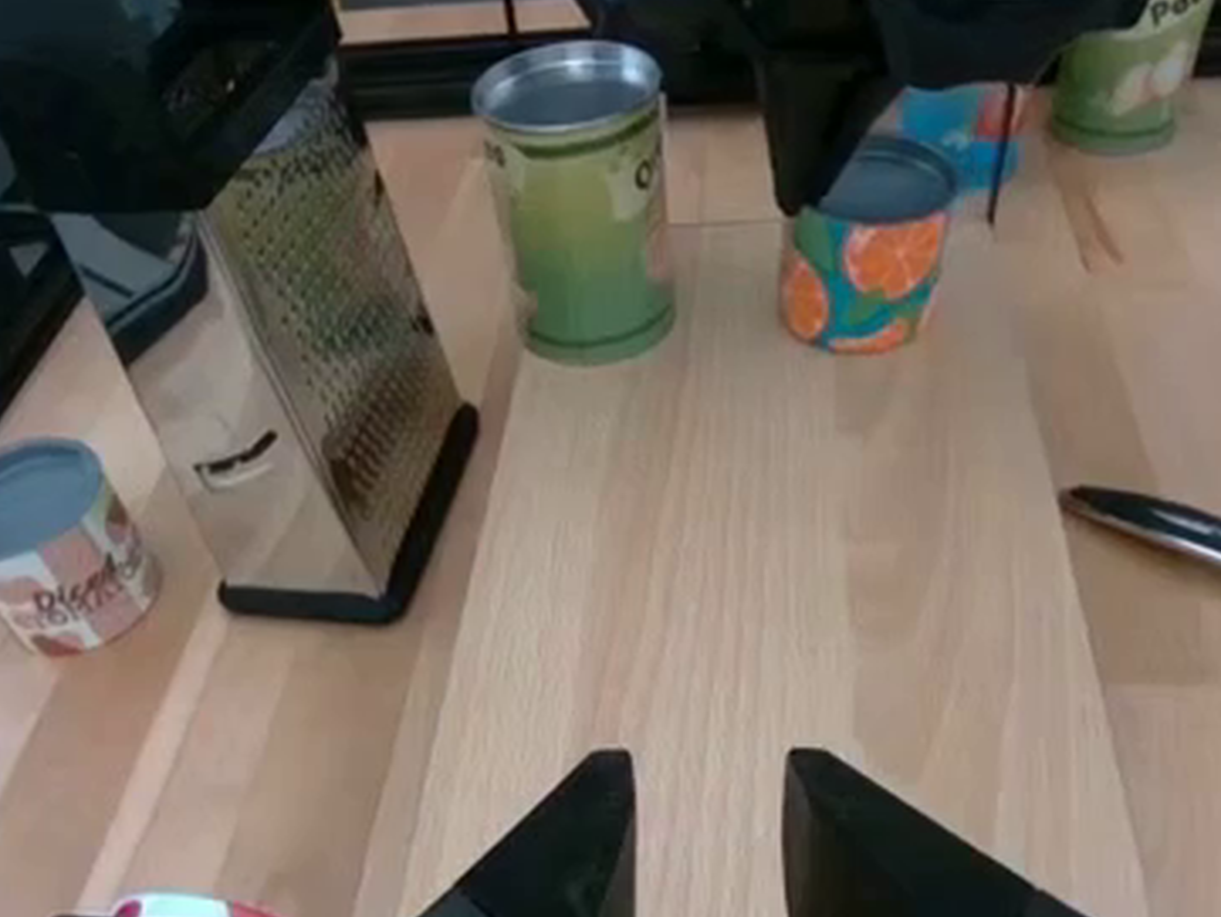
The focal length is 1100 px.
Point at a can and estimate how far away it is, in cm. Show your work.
Position in the image: (566, 99)
Edges: (500, 211), (664, 193)
Span in pixels = sqrt((664 - 500)^2 + (211 - 193)^2) = 165 px
Real span ≈ 6.1 cm
Depth = focal length * real span / span in pixels = 1100 * 6.1 / 165 = 40.7 cm
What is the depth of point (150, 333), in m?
0.337
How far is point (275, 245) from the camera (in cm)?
33.5
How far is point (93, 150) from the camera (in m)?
0.291
